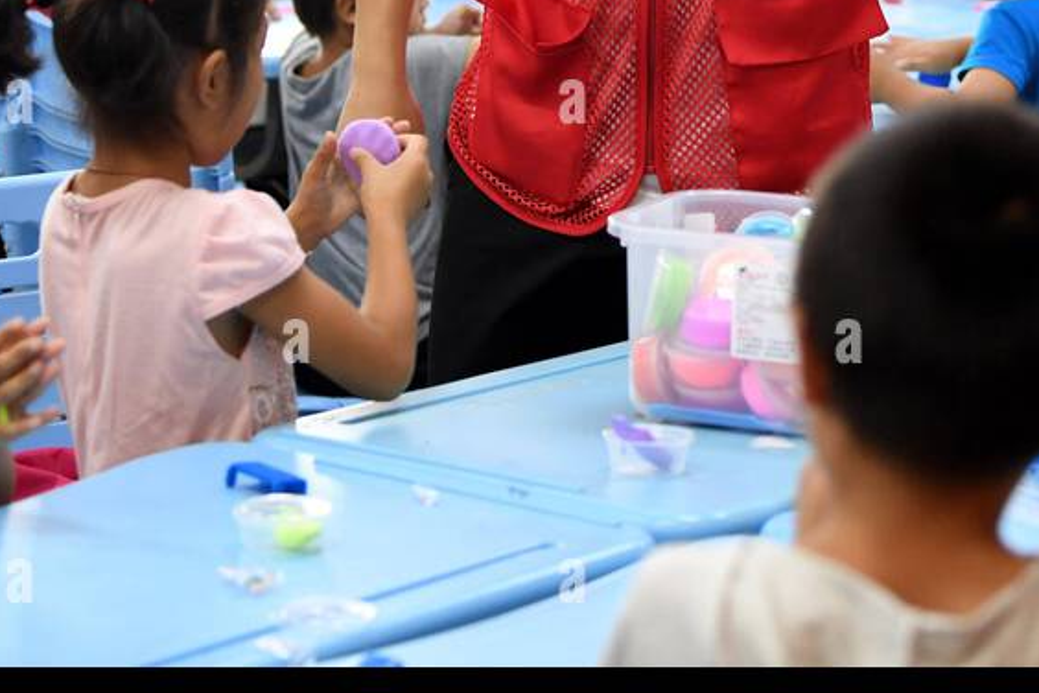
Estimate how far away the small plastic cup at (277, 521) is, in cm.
183.4
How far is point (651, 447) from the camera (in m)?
2.062
